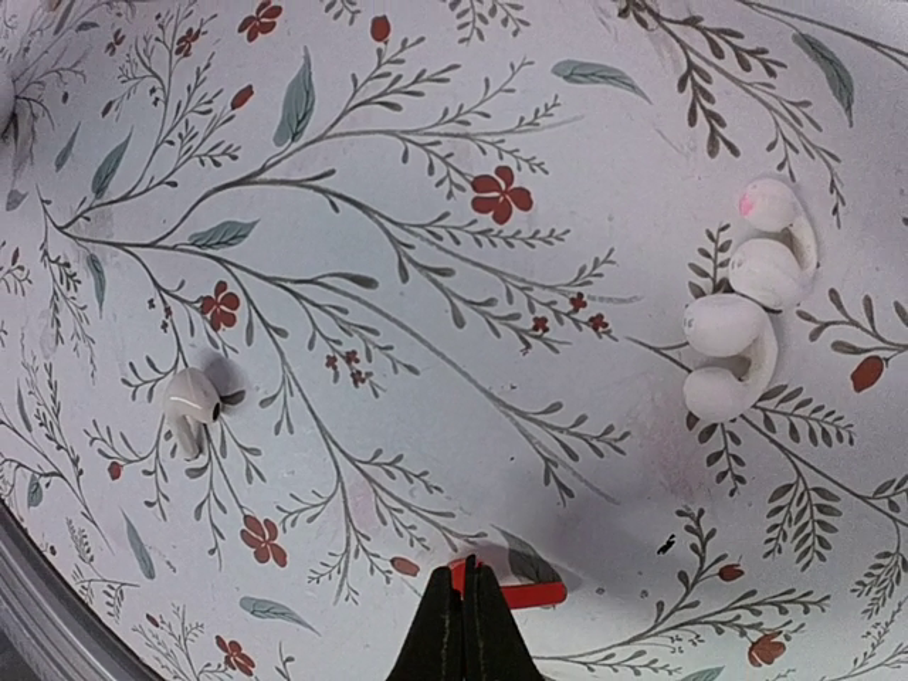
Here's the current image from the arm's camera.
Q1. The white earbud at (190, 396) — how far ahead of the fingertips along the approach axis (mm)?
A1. 43

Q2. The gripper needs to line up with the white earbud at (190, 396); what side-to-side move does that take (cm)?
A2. 7.7 to the left

